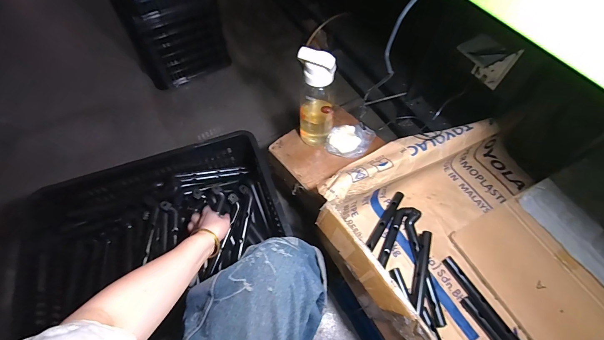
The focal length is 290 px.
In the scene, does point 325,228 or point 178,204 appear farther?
point 178,204

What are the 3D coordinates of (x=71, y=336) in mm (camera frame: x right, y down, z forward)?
(-194, 140, 243)

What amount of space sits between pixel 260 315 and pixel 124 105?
1.19m

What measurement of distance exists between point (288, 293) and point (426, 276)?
0.34 m

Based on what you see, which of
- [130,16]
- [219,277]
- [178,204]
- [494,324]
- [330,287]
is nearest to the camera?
[219,277]

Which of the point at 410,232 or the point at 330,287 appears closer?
the point at 410,232

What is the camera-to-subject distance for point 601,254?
63.9 cm

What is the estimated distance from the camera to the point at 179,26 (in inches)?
43.20

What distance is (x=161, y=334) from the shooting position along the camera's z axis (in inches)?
30.08

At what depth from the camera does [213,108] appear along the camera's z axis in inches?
46.70

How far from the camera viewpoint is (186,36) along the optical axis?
1140 mm

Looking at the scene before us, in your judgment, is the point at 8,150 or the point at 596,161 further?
the point at 8,150

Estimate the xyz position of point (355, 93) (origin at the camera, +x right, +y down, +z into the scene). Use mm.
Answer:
(229, -328, 1239)

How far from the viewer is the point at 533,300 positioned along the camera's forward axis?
0.62 m

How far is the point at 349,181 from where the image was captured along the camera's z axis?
0.61 m

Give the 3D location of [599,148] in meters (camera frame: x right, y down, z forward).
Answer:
(0.662, -0.047, 0.640)

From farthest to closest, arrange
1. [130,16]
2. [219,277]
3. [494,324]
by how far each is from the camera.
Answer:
[130,16], [494,324], [219,277]

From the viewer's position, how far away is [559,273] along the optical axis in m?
0.63

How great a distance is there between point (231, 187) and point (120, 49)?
4.500 feet

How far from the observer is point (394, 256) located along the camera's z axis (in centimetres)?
66.9

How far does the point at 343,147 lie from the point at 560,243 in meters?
0.55

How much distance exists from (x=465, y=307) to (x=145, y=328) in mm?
610

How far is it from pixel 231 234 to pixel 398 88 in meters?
0.72
